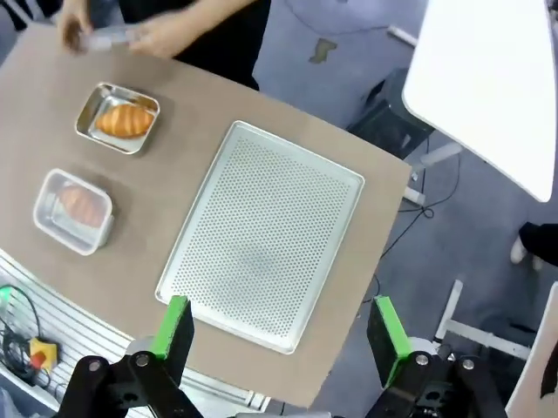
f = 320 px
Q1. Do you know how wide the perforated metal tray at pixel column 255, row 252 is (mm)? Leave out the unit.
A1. 307

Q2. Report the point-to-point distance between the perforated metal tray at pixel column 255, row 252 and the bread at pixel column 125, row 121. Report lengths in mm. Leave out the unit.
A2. 385

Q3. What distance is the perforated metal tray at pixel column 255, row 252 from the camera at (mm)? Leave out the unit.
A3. 631

